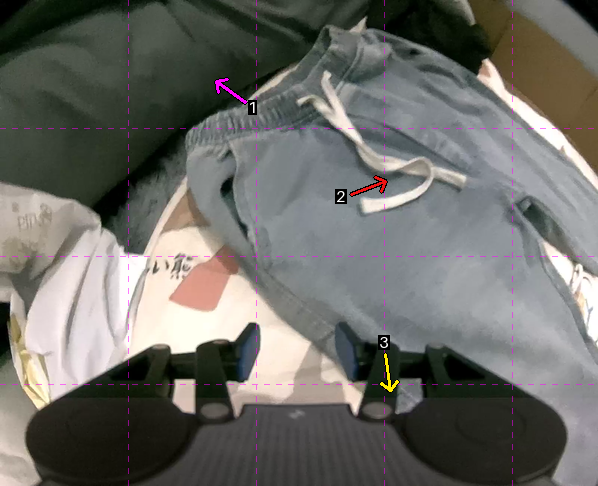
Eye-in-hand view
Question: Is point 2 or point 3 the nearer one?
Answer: point 3

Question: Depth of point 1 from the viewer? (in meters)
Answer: 0.243

